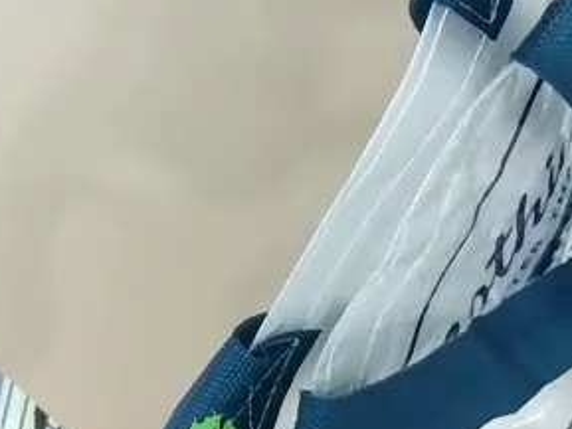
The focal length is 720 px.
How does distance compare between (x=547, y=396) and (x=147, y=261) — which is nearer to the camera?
(x=547, y=396)

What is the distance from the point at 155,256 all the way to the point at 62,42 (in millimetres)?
190

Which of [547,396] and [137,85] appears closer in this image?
[547,396]

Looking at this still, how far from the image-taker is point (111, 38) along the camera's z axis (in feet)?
1.660

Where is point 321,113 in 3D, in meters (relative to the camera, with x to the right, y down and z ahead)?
(0.021, -0.060, 0.428)

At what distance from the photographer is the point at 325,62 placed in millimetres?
428

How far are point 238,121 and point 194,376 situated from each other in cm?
16.5

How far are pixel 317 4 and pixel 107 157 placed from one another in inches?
7.27

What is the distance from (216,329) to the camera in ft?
1.459

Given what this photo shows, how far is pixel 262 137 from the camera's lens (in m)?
0.446

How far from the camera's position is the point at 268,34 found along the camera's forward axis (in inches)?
17.58

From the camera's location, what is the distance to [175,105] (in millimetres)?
479

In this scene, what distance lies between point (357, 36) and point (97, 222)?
223 millimetres

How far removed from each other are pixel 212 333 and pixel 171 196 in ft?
0.313

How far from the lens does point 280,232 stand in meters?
0.433

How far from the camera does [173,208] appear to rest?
1.550 ft

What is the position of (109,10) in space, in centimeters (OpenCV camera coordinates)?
(-12.9, -15.0, 50.7)

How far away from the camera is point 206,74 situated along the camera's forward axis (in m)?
0.467

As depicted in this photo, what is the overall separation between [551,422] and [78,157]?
1.208 ft

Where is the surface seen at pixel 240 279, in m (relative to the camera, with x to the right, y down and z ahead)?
(-0.028, 0.040, 0.441)
